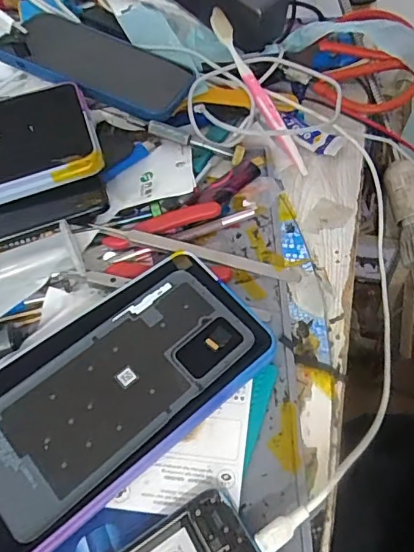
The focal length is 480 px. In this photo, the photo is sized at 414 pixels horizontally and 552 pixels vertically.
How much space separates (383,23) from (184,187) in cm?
26.9

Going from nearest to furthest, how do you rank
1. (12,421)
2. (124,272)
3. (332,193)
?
(12,421), (124,272), (332,193)

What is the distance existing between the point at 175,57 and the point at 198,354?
0.309 meters

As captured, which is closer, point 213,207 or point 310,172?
point 213,207

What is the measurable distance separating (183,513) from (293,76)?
38.6 cm

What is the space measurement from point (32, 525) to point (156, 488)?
6.2 centimetres

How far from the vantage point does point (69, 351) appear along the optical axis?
0.975ft

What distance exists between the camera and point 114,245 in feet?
1.169

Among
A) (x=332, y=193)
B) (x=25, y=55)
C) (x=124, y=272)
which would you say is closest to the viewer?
(x=124, y=272)

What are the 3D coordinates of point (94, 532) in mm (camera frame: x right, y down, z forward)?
(-57, 131, 257)

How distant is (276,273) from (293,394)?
0.281 feet

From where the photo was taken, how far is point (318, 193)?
0.396m

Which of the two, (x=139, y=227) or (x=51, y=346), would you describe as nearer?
(x=51, y=346)

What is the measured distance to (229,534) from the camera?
0.796 ft

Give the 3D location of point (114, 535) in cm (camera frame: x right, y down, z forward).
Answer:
(-4.7, 13.2, 25.5)

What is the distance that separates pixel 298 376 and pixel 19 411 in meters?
0.165

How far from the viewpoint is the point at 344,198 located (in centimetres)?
38.9

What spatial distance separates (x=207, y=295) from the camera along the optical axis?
317mm

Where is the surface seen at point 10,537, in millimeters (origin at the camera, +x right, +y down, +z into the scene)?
(-94, 126, 245)

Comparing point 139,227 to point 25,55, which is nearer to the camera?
point 139,227

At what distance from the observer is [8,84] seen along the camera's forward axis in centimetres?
45.4

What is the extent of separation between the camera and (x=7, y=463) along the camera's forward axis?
0.875 feet

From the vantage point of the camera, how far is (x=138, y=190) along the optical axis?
0.374m
